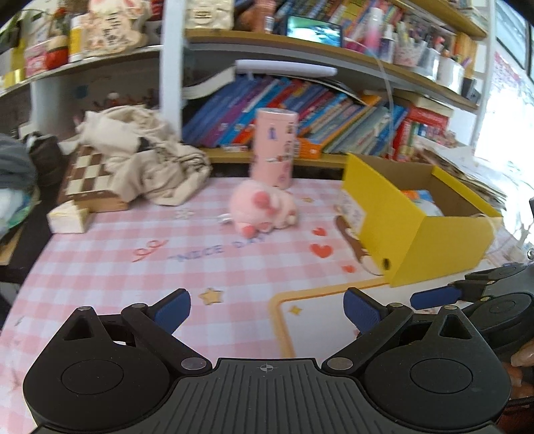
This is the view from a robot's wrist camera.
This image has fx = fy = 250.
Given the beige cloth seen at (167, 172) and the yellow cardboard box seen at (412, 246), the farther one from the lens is the beige cloth.
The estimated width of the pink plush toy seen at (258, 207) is 10.0 cm.
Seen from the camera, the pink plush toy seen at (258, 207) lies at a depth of 34.6 cm.
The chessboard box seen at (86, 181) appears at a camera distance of 36.3 cm.
